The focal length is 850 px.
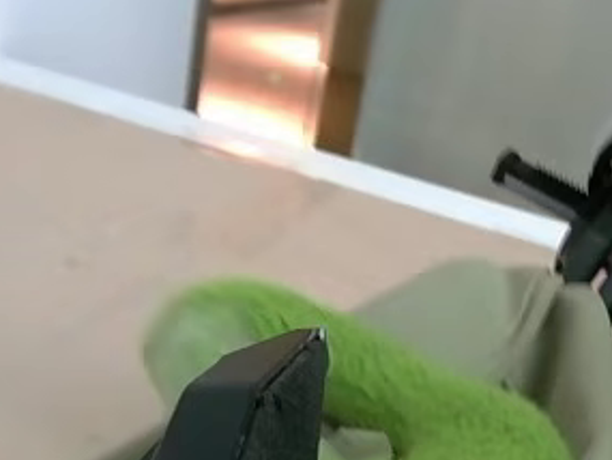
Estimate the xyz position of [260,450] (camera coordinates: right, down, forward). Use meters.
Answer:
(-0.004, 0.019, 0.074)

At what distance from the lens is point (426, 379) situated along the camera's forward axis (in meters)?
0.16

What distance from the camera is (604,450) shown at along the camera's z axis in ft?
0.55

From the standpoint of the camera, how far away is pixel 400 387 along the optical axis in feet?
0.52

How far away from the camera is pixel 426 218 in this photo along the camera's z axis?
76.2cm

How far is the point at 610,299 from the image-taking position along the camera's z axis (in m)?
0.29

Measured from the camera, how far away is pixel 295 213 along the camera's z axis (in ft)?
2.35

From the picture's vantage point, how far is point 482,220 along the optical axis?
2.573 feet

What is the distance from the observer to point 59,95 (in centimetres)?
89.6

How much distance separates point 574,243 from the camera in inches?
12.10
